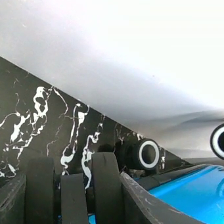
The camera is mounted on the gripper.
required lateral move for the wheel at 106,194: right
